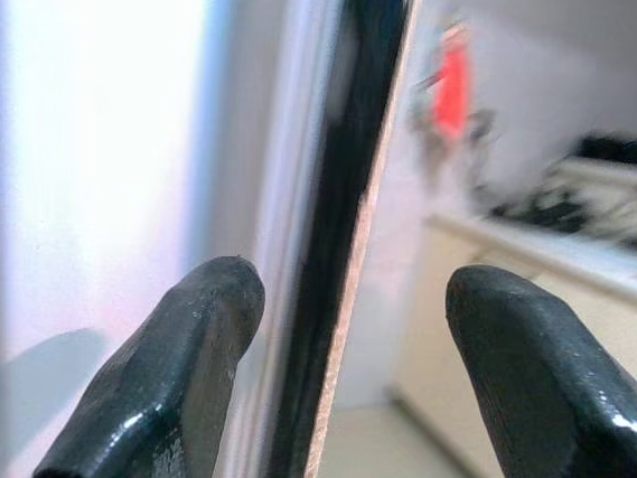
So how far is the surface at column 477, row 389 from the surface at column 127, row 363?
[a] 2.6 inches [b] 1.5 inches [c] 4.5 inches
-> a
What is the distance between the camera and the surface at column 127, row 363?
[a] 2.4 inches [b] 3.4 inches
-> a
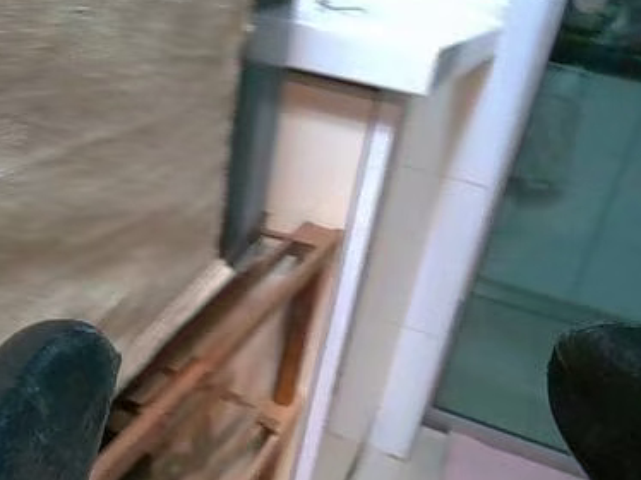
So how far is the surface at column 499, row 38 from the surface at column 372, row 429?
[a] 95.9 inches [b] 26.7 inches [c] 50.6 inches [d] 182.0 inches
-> b
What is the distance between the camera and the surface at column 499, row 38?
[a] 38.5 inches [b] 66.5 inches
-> a
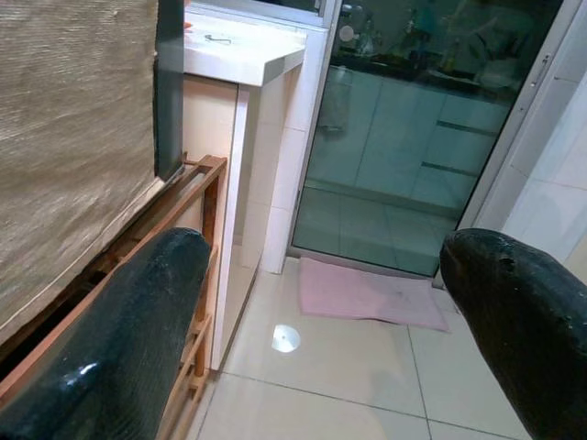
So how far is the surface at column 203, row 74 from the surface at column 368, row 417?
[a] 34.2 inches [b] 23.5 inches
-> a
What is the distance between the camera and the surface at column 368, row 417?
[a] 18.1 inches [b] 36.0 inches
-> b
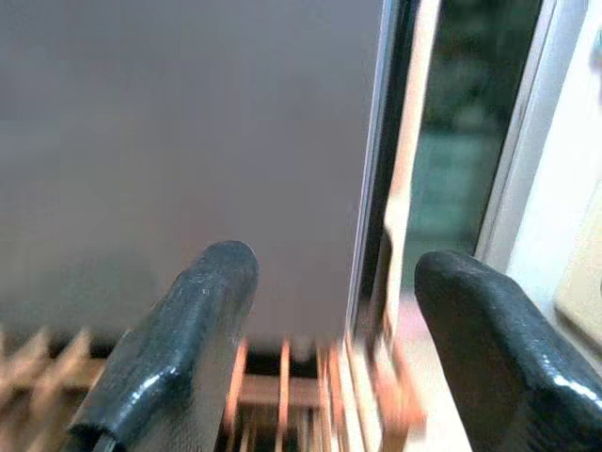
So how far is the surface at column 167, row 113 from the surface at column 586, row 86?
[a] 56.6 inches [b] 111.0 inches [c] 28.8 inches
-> a
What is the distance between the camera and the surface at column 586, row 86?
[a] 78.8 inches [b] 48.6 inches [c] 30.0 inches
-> b
